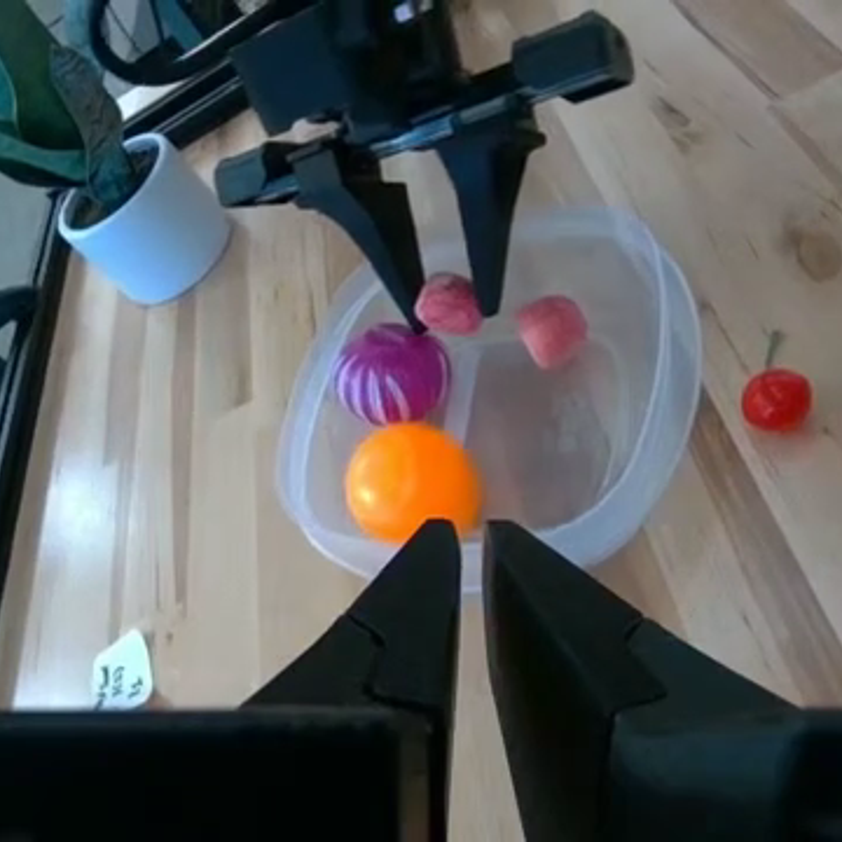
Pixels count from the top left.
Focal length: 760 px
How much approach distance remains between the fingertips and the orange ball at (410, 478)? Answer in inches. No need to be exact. 7 in.
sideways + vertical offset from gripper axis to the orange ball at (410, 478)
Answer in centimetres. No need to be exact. Left: 1 cm, then down: 6 cm.
